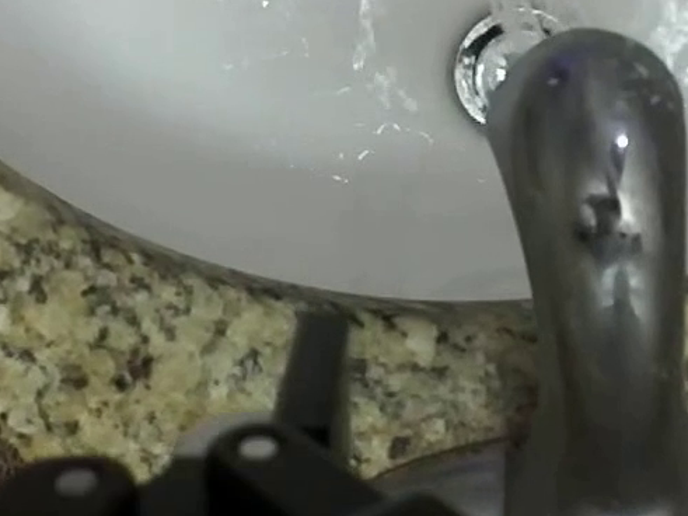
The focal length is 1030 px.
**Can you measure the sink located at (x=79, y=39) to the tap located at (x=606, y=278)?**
16.6 cm.

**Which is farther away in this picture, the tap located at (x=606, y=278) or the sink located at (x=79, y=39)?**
The sink.

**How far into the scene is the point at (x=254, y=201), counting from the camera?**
29.5 cm.

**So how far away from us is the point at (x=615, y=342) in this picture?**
20.4 cm.

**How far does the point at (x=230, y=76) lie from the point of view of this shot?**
28.6 cm.

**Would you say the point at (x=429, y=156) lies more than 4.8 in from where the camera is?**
Yes.

